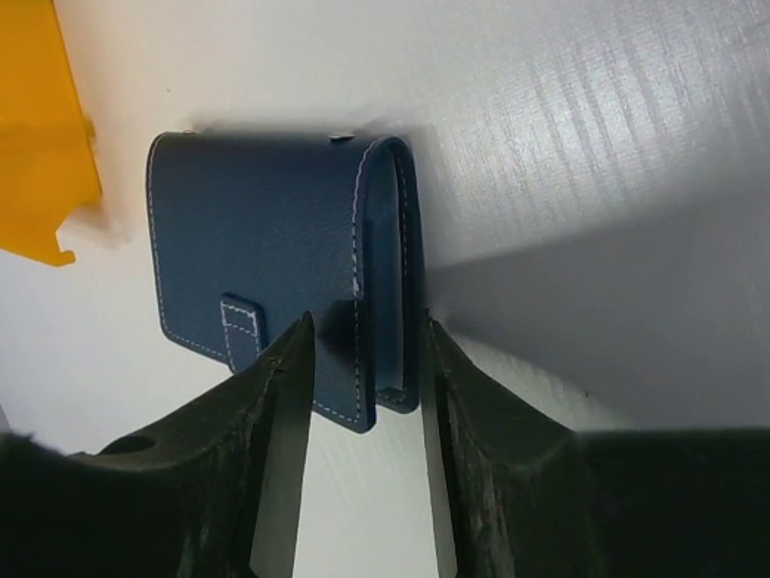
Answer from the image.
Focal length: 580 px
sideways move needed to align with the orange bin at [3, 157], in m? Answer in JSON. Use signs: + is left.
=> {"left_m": 0.15}
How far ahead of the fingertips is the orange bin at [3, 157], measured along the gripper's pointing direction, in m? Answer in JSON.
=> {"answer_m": 0.10}
